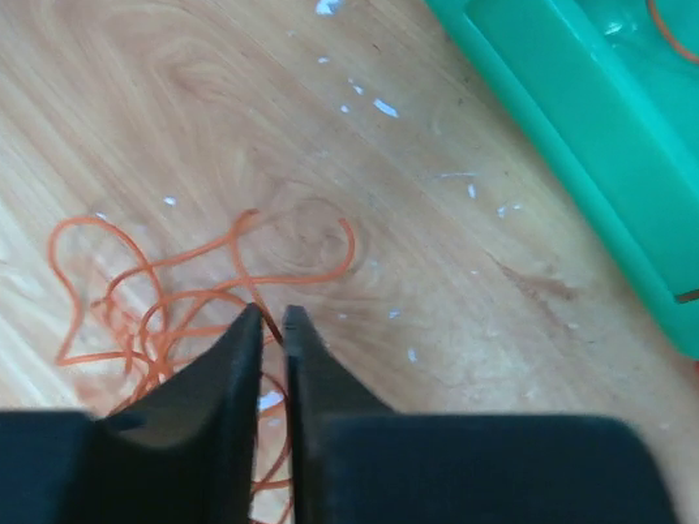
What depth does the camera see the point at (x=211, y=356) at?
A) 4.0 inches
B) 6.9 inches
A
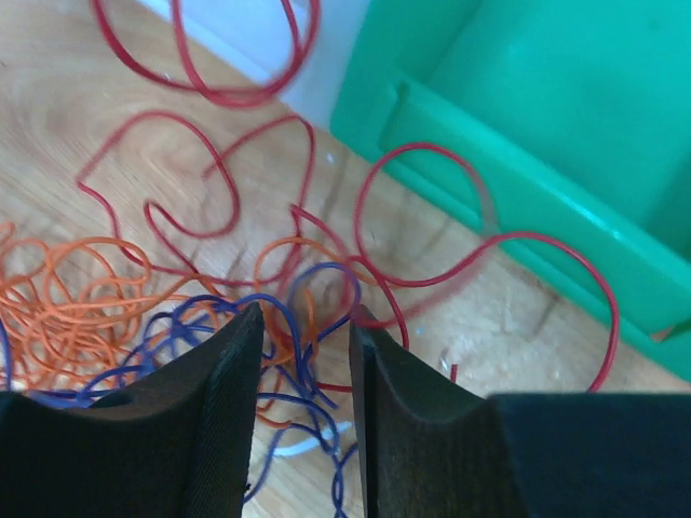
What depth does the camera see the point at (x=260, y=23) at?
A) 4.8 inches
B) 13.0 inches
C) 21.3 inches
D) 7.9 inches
A
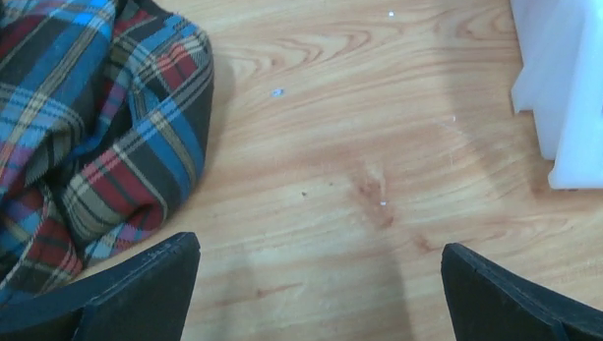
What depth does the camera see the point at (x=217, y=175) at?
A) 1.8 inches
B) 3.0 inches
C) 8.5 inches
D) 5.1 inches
C
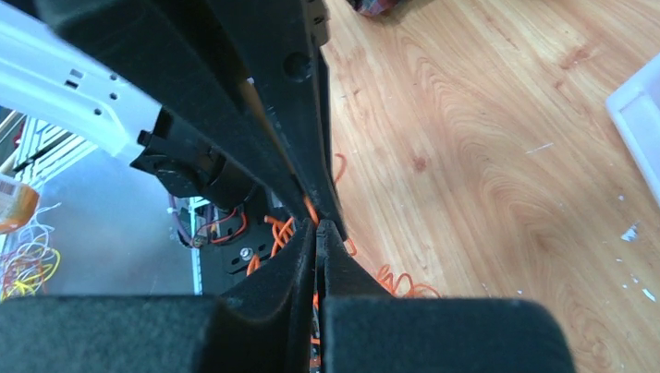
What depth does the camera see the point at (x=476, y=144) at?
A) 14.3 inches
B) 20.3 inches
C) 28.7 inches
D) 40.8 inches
A
